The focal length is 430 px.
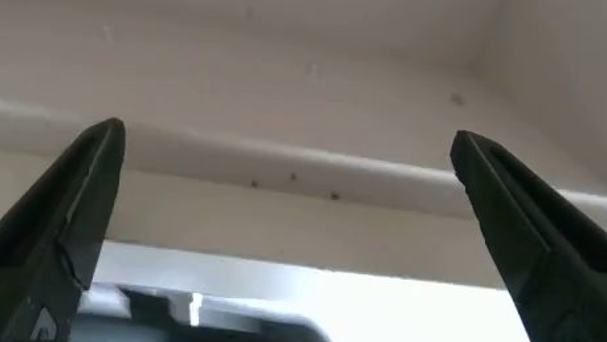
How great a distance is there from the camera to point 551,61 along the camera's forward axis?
0.702 ft

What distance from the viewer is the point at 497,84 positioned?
253 millimetres

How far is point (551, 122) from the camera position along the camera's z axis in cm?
21.0

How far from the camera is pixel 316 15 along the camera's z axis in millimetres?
258

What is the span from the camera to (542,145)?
0.675ft

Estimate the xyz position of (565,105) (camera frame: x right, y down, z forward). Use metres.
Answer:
(0.116, -0.030, 0.203)

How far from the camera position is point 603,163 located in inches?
7.13

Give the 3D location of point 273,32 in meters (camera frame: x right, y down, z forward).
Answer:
(-0.018, -0.084, 0.259)

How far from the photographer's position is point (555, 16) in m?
0.215

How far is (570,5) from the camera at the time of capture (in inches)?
8.11

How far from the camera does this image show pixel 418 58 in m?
0.278

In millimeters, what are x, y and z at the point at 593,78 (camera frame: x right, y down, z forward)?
(120, -39, 190)
